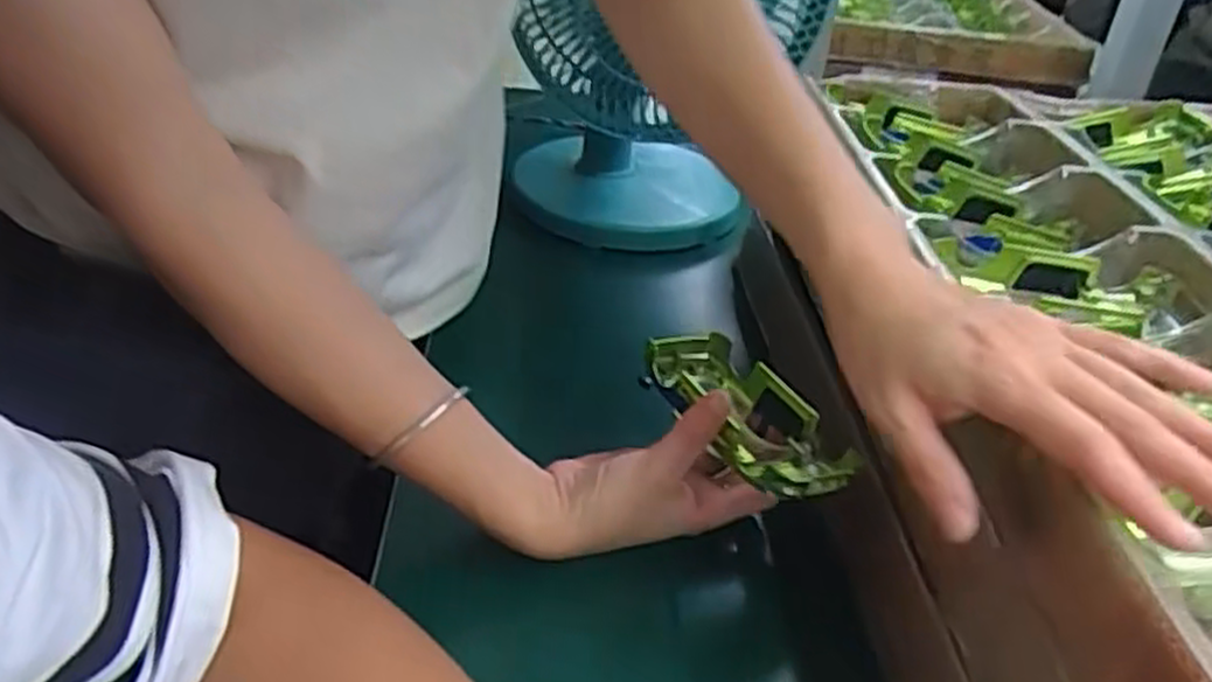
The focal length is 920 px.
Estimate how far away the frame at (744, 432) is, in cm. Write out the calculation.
Edge pixels: (655, 338), (827, 493)
Physical size ≈ 12.0 cm
Size in pixels = √((827 − 655)² + (493 − 338)²) = 232 px
Distance from the camera = focal length × physical size / size in pixels = 920 × 12.0 / 232 = 47.6 cm
